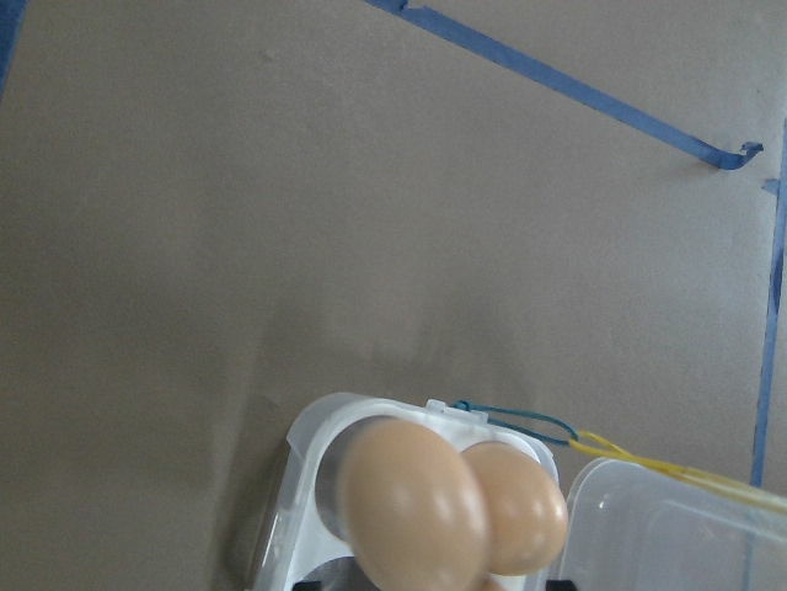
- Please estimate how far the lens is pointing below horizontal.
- 64°
